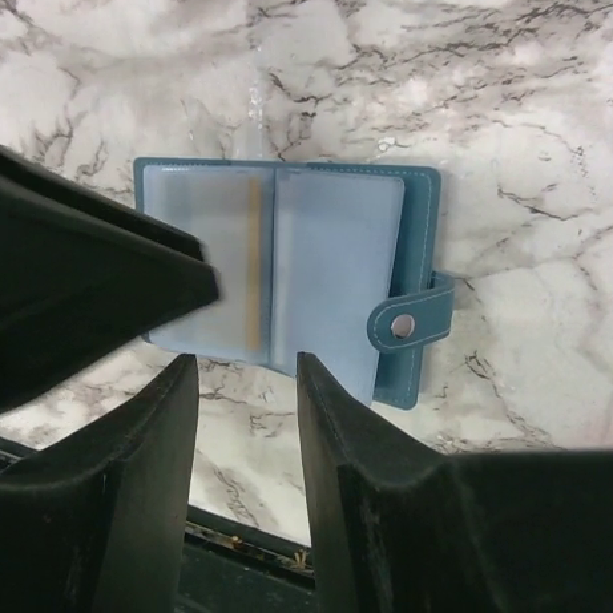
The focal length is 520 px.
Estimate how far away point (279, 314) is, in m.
0.251
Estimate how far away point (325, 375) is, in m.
0.120
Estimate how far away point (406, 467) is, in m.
0.070
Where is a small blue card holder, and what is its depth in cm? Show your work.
Location: (321, 247)
Opposite edges: (290, 374), (295, 164)
Apparent size = sqrt((295 - 290)^2 + (374 - 164)^2) = 210 px
Actual size: about 10.0 cm
Distance = focal length * actual size / apparent size = 520 * 10.0 / 210 = 24.8 cm
